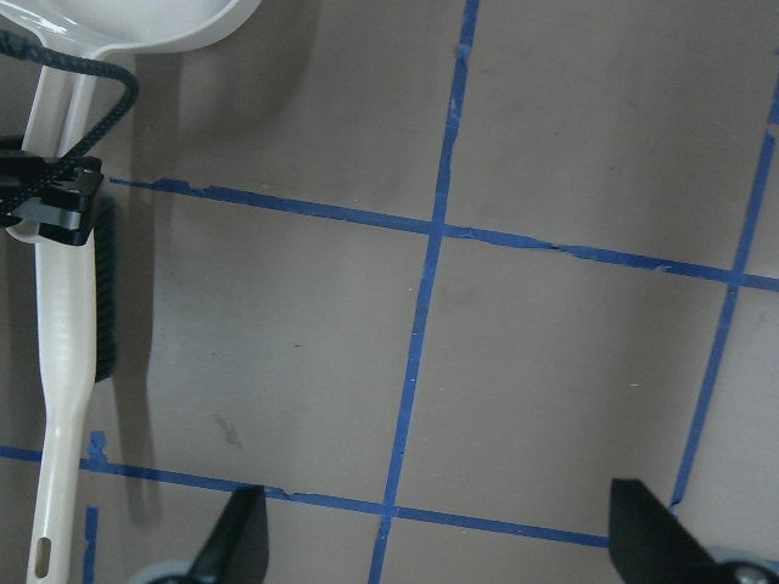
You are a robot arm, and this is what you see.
Q1. State the lateral offset of the white dustpan with respect to the gripper tips. Report lengths in cm.
A1. 21.8 left

Q2. What is the depth value of the white dustpan, in cm?
A2. 38.3

